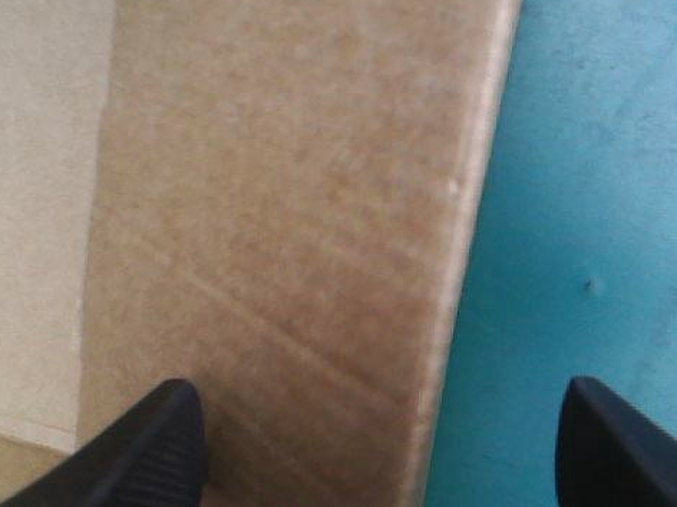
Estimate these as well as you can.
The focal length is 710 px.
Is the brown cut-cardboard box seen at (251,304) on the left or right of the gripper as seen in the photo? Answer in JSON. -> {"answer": "left"}
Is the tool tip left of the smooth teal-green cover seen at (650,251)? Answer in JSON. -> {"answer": true}
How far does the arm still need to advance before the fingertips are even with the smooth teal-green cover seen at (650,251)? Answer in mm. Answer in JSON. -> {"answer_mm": 72}
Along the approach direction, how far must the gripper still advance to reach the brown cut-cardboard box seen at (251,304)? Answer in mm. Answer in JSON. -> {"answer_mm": 11}
